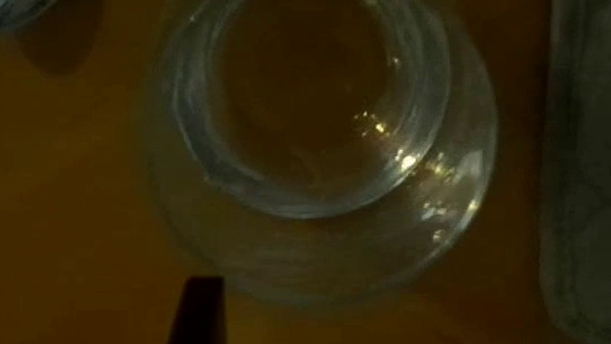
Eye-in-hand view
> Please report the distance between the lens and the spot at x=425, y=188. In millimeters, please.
271 mm.
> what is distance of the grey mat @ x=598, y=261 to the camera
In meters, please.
The grey mat @ x=598, y=261 sits about 0.286 m away.
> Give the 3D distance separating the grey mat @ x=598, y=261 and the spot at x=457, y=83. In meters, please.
My estimate is 0.083 m.
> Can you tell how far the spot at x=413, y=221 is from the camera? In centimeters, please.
Close to 27.3 cm.
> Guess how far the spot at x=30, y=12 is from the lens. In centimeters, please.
24.8 cm.
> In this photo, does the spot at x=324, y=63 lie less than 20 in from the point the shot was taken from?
yes
